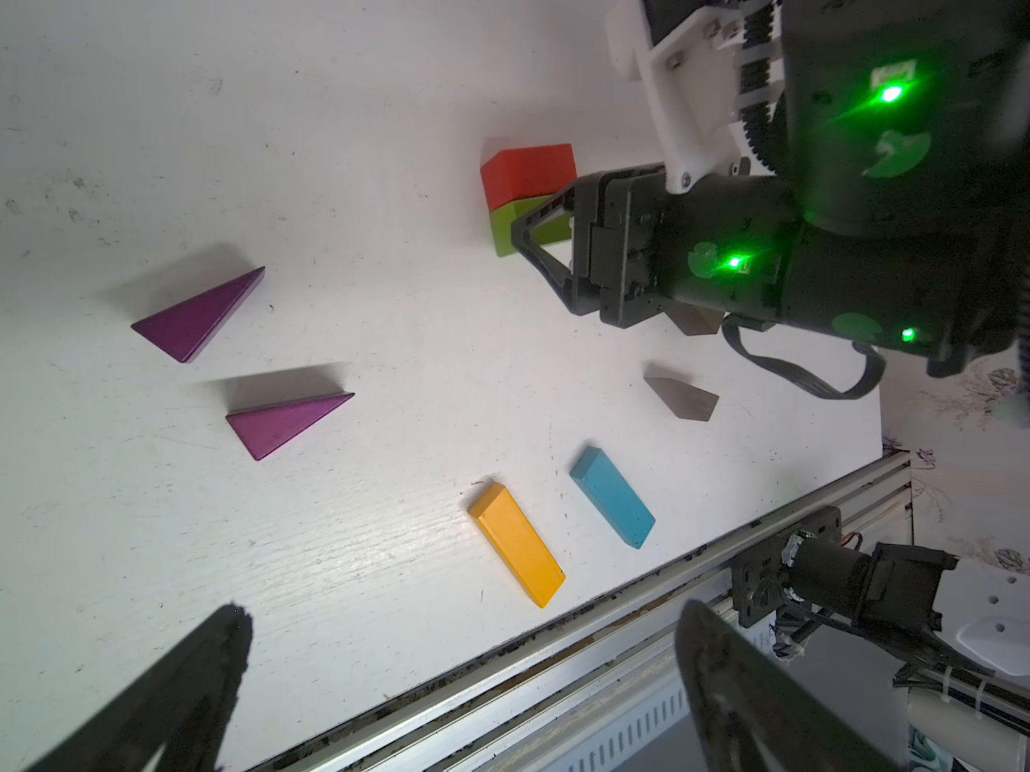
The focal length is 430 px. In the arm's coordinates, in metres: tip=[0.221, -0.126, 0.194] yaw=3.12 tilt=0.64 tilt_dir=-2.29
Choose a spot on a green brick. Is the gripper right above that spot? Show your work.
Green brick: pixel (511, 210)
Spot straight below the gripper: (329, 471)
Offset right in the picture ≈ 0.111 m
Offset up in the picture ≈ 0.155 m
Picture right, in the arm's axes = (cos(yaw), sin(yaw)) = (cos(3.12), sin(3.12)) = (-1.000, 0.022)
Picture up, in the arm's axes = (-sin(yaw), cos(yaw)) = (-0.022, -1.000)
Move = offset right · picture right + offset up · picture up = 0.111 · (-1.000, 0.022) + 0.155 · (-0.022, -1.000) = (-0.114, -0.153) m
Target = tip + move = (0.221, -0.126) + (-0.114, -0.153) = (0.107, -0.279) m
Length of the move = √((-0.114)² + (-0.153)²) = 0.191 m
Lined up (within 0.02 m)? 0.191 ≥ 0.02, so no
